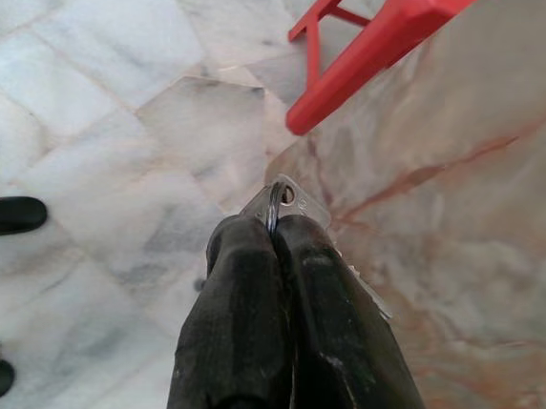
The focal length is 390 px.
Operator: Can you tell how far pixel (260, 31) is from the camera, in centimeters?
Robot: Pixel (260, 31) sits about 105.1 cm away.
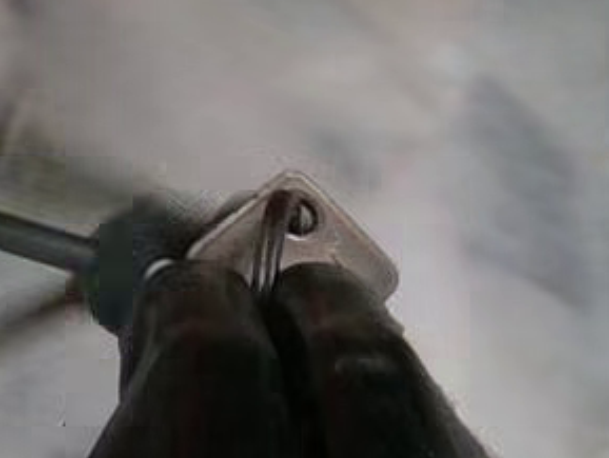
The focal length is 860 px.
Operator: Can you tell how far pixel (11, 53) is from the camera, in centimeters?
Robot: Pixel (11, 53) sits about 62.2 cm away.
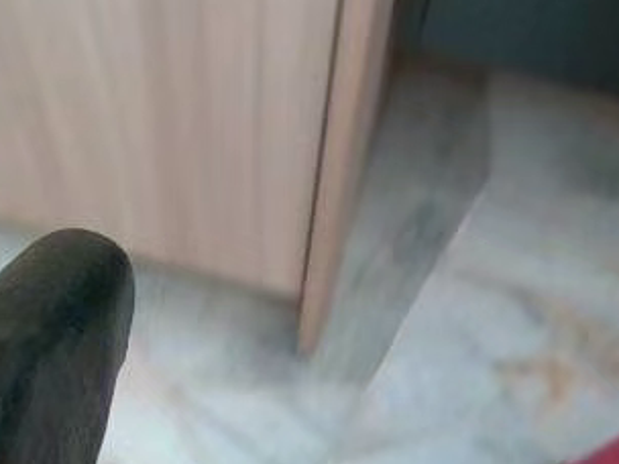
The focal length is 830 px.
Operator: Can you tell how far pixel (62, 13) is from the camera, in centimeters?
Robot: Pixel (62, 13) sits about 46.0 cm away.
